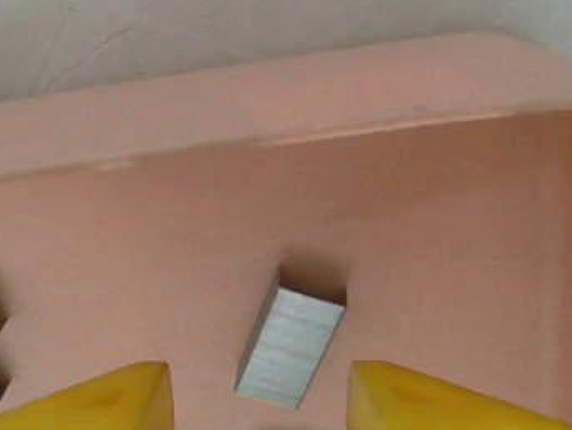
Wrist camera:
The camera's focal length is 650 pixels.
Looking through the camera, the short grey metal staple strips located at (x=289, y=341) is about 118 mm away.
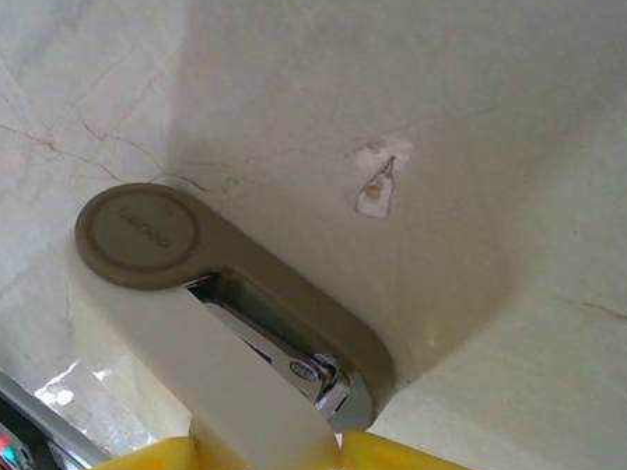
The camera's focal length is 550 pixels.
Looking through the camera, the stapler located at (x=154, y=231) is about 101 mm away.
